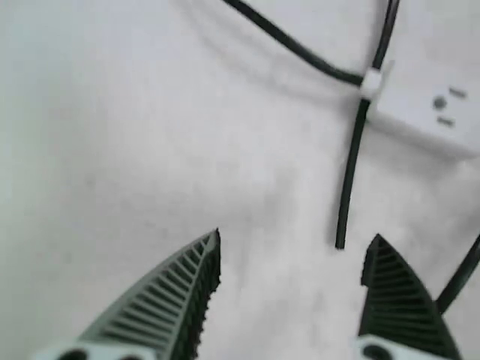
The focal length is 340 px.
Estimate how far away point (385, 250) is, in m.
0.11
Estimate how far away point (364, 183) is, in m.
0.15
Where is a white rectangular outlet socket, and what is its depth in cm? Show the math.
Location: (425, 103)
Edge pixels: (420, 144), (447, 66)
Span in the image = √((447 - 420)² + (144 - 66)²) = 83 px
Physical span ≈ 3.2 cm
Distance from the camera = focal length · physical span / span in the image = 340 · 3.2 / 83 = 13.1 cm
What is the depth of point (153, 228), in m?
0.16
